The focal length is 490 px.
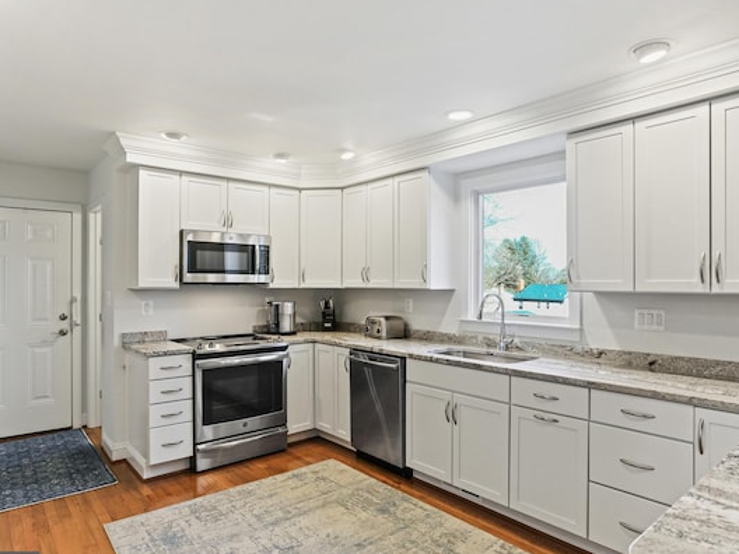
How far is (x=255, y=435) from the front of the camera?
389 centimetres

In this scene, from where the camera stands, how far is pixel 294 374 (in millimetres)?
4175

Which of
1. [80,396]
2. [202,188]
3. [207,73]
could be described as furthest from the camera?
[80,396]

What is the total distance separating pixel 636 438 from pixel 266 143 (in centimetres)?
316

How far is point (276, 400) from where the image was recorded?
403 cm

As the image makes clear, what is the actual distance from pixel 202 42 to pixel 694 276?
2564mm

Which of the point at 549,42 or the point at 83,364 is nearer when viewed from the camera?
the point at 549,42

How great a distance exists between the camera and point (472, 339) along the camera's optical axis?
12.3ft

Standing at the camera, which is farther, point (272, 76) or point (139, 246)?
point (139, 246)

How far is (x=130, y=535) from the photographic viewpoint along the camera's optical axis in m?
2.55

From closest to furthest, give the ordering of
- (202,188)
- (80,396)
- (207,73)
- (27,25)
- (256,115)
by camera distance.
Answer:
(27,25) < (207,73) < (256,115) < (202,188) < (80,396)

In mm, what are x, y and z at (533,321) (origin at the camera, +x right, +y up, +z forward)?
(1171, -314, 3424)

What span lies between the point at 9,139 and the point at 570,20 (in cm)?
397

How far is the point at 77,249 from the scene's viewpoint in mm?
4836

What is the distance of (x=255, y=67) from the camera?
252 cm

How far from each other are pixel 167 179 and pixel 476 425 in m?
2.93

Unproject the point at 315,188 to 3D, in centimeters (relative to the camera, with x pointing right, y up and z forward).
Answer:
(-50, 83, 463)

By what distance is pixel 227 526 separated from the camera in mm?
2426

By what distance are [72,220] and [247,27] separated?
359cm

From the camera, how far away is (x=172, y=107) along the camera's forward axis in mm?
3083

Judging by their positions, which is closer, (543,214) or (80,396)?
(543,214)

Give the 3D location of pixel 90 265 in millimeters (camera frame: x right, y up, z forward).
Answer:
(-2683, 112, 4844)

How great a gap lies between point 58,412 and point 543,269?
4.58 metres
